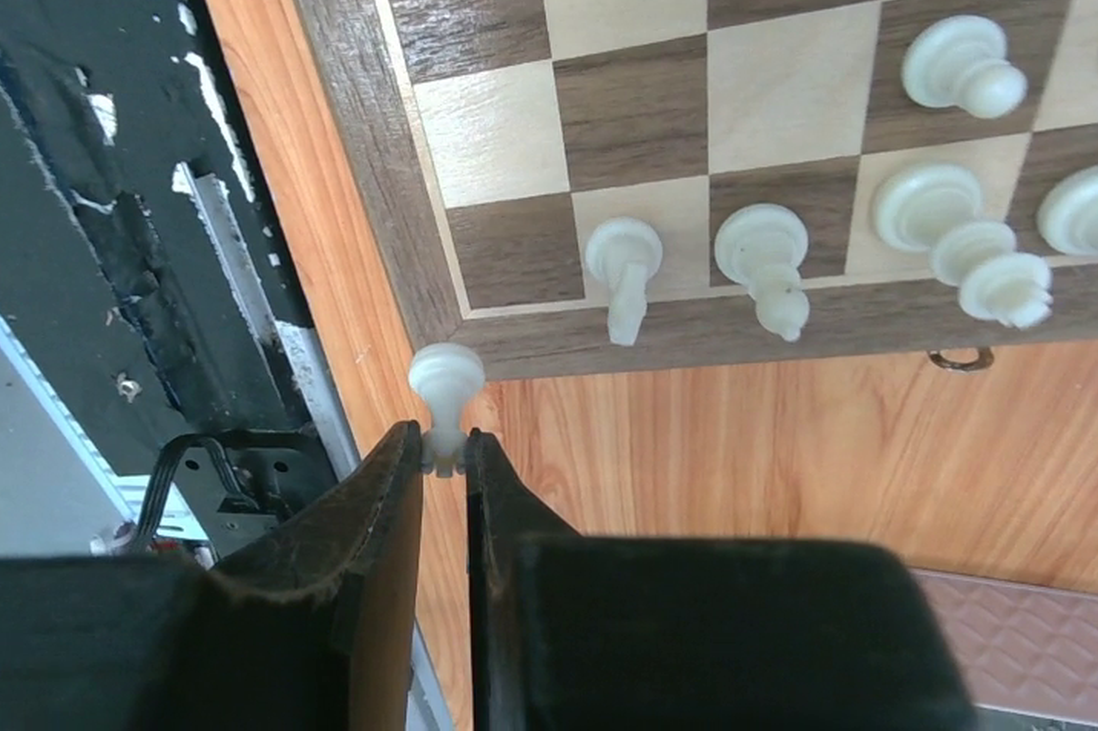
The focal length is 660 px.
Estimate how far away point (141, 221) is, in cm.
21.0
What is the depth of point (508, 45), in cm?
13.5
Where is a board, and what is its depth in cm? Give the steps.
Location: (546, 114)
Endpoints: (359, 186), (1052, 186)
Apparent span = 1052 - 359 = 693 px
Actual span ~ 15.1 cm
Depth = focal length * actual span / apparent span = 660 * 15.1 / 693 = 14.4 cm
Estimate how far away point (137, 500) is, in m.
0.305
